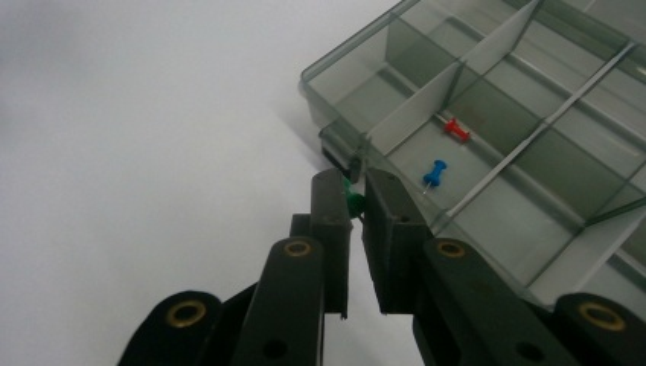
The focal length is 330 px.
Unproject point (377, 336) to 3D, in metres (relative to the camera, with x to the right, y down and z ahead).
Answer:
(0.026, 0.071, 0.154)

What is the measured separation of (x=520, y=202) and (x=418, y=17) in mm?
136

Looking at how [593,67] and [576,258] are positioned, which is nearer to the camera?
[576,258]

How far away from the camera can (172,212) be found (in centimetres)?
18.8

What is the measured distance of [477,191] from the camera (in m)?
0.154

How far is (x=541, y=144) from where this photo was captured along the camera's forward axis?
0.500ft

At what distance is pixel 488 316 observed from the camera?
5.3 centimetres

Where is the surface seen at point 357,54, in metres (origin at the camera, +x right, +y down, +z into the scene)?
(0.020, -0.073, 0.185)

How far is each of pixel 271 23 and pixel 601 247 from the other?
22.8 centimetres

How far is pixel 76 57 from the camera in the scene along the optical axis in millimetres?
239

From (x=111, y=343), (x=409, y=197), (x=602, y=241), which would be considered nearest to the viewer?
(x=409, y=197)

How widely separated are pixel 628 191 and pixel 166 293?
21.5 centimetres

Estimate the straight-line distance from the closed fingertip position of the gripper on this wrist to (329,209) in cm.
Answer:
2.8

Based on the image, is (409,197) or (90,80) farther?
(90,80)

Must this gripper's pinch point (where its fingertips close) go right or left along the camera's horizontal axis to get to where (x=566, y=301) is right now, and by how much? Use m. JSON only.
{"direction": "right", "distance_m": 0.034}

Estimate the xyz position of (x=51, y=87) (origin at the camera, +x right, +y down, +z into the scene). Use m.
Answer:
(-0.190, -0.068, 0.231)

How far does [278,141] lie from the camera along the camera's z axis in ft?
0.654

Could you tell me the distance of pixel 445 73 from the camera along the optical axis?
15.8 centimetres

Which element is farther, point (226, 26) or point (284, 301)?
point (226, 26)

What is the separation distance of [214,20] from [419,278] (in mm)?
241

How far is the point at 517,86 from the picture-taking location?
19.9cm

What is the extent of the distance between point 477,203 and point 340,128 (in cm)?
8.3

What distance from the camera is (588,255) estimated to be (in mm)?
131

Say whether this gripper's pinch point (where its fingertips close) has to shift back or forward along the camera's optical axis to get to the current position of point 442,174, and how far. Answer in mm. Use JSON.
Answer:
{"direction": "forward", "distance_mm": 68}

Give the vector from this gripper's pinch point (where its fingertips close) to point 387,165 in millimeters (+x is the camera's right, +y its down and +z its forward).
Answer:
(20, -16, 33)

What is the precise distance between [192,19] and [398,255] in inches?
9.66

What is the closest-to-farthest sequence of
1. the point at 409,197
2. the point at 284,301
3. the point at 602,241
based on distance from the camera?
1. the point at 284,301
2. the point at 409,197
3. the point at 602,241
